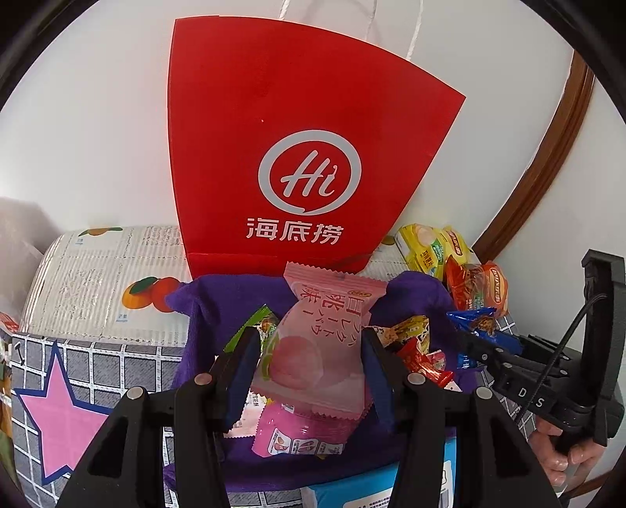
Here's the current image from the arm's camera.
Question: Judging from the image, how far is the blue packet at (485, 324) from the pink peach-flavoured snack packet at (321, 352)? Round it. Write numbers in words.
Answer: Seven inches.

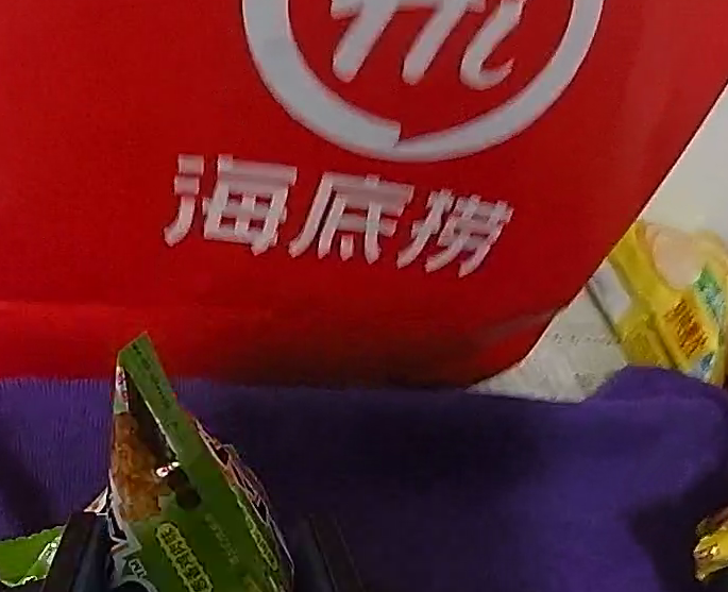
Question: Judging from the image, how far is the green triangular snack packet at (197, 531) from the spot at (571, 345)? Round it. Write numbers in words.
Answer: Eleven inches.

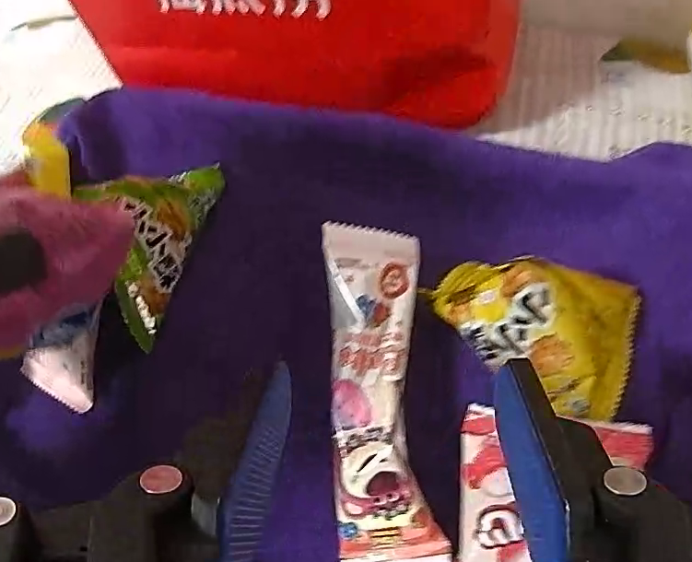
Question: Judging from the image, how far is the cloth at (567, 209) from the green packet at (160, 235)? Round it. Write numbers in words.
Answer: Seven inches.

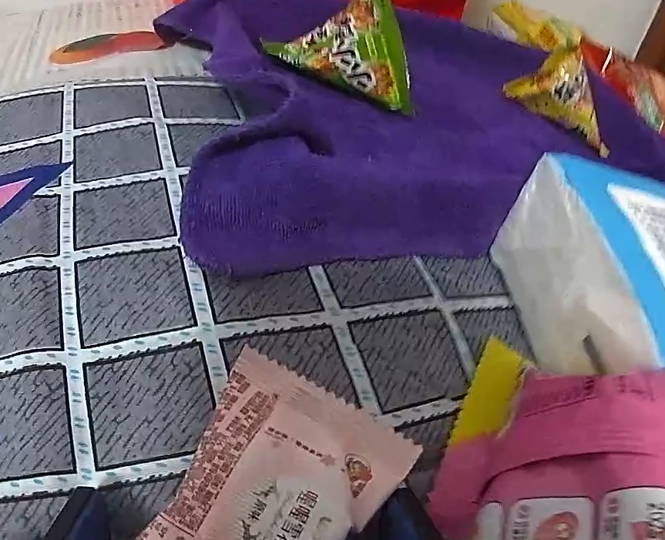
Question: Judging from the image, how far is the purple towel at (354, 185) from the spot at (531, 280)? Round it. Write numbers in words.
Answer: Three inches.

